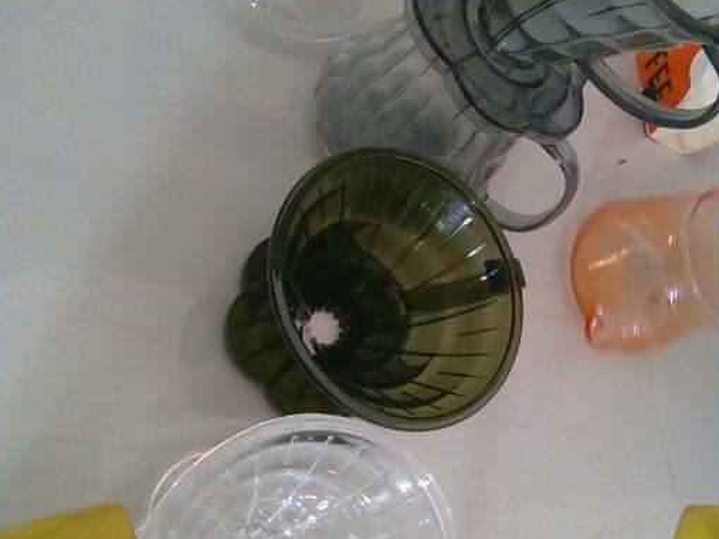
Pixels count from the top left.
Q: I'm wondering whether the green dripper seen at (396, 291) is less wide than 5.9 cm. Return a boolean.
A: false
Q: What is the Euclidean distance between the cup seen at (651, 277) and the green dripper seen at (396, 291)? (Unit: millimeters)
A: About 152 mm, straight-line.
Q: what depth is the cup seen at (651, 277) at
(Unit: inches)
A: The camera is 12.2 in from the cup seen at (651, 277).
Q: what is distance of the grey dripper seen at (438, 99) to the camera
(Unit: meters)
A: That's 0.227 m.
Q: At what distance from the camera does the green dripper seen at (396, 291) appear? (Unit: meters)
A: The green dripper seen at (396, 291) sits about 0.258 m away.
